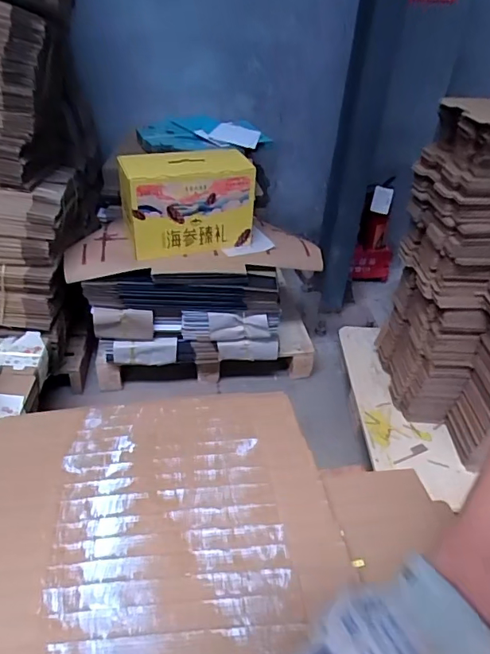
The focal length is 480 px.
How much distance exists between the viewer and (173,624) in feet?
1.422

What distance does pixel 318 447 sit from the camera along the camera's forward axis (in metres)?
1.739

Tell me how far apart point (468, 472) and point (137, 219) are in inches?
48.38

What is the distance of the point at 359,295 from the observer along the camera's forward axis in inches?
95.88

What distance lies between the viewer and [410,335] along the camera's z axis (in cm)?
168.1

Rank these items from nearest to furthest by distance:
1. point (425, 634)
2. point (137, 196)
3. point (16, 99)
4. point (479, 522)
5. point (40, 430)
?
point (425, 634) → point (479, 522) → point (40, 430) → point (16, 99) → point (137, 196)

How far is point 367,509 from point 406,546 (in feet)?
0.188

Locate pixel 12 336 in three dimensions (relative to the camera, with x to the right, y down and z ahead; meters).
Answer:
(-0.713, 0.030, 1.485)

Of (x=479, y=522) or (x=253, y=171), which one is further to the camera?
(x=253, y=171)

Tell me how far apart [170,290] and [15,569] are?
43.30 inches

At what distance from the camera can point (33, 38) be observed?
3.571 feet

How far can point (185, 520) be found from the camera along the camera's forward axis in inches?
20.80

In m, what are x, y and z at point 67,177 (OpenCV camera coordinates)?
(-0.566, -0.478, 1.542)

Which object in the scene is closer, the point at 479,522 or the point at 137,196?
the point at 479,522

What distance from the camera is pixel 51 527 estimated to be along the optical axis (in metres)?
0.522

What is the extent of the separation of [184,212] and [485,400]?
1034mm

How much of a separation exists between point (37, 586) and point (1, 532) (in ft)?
0.289

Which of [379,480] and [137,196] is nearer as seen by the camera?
[379,480]

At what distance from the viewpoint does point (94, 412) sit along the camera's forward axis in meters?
0.697

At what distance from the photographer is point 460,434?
1.592 m

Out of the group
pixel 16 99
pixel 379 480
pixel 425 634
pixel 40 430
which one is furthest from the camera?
pixel 16 99

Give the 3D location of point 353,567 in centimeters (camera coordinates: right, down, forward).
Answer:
(11.3, 24.9, 50.2)

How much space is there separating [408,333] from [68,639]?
149.7 cm
